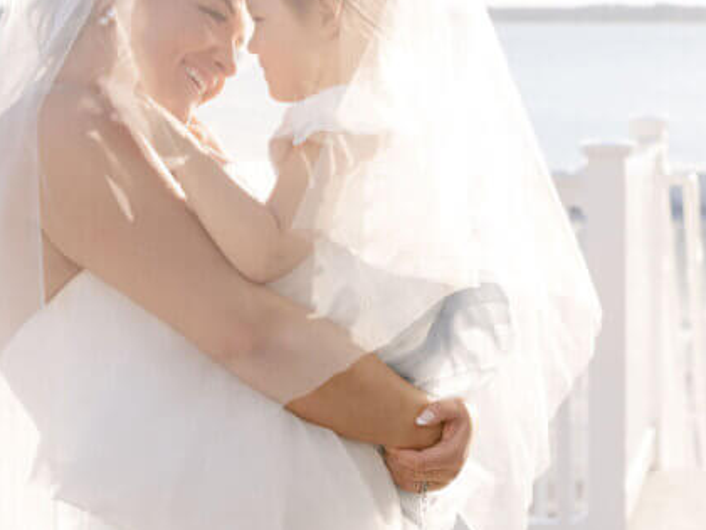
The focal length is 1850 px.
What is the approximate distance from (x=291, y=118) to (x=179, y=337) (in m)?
0.27

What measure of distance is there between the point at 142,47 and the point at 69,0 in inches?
3.8

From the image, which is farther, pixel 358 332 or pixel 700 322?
pixel 700 322

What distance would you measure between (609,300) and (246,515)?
10.3 ft

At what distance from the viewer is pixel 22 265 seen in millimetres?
2032

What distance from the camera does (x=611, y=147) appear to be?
15.9 ft

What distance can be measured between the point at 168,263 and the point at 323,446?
0.27 meters

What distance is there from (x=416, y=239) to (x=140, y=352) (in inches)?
12.9

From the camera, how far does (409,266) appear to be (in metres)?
2.04

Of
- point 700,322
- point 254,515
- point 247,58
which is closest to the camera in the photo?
point 254,515

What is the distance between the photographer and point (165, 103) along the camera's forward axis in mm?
2087

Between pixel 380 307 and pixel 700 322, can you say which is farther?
pixel 700 322

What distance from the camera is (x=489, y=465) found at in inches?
91.1

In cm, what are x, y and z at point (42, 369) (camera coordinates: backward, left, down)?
(-203, 34, 12)

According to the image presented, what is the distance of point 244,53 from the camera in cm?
231

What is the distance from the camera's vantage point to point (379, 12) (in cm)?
205

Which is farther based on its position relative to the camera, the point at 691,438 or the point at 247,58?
the point at 691,438

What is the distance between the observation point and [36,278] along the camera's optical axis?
2029 millimetres

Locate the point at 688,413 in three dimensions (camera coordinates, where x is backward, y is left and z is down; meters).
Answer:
(-7.69, -1.38, 0.61)

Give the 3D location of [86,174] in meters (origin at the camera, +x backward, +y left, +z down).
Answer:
(-1.97, 0.28, -0.10)

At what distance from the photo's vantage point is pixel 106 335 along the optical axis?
200 centimetres

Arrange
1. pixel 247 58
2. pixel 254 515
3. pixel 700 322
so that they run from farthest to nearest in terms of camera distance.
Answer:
pixel 700 322
pixel 247 58
pixel 254 515

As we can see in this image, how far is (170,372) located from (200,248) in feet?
0.47
